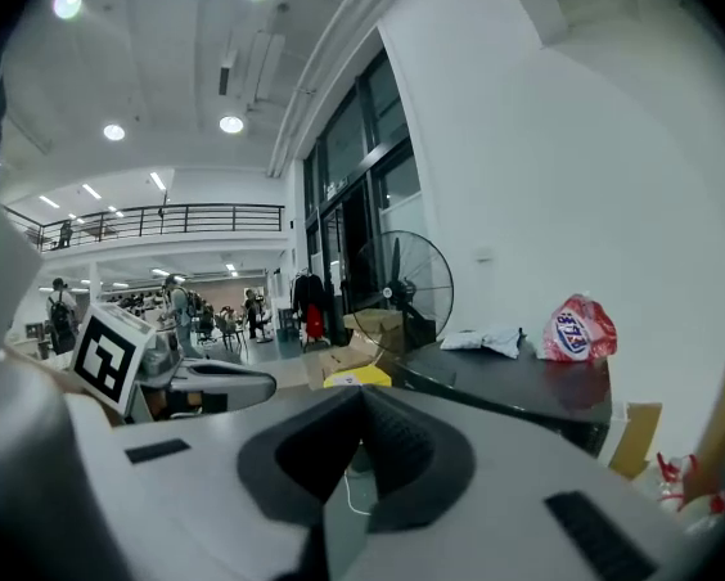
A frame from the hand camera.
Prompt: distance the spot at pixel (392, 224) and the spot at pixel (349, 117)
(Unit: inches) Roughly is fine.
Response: That's roughly 99 inches.

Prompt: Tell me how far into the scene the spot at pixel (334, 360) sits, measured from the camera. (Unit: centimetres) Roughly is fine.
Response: Somewhere near 166 centimetres.

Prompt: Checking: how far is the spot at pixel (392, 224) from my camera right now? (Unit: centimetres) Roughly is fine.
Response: 214 centimetres from the camera.

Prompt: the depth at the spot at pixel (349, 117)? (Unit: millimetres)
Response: The depth is 2789 millimetres.

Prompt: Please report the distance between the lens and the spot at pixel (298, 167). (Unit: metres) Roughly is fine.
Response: It's 4.32 metres away.

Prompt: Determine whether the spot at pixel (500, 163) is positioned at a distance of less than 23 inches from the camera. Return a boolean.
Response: false

